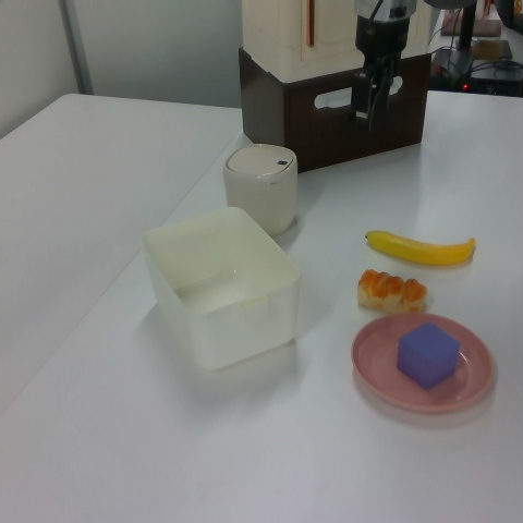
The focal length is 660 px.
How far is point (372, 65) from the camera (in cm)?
98.3
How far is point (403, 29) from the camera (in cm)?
95.0
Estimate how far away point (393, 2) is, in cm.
90.6
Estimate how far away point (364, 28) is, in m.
0.955
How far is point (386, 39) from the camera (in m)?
0.949
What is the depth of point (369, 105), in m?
1.014
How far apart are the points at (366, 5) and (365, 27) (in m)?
0.035
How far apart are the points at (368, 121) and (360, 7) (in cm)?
17.7
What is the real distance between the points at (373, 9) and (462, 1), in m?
0.147
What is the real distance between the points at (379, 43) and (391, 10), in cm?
5.2
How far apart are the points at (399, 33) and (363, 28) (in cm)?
5.1
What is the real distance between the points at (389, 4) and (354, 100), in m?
0.146
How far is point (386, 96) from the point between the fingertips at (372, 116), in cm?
4.0
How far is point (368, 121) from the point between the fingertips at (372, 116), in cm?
4.3
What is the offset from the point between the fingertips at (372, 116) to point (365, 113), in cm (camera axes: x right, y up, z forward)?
-2.0, -0.8, -5.1
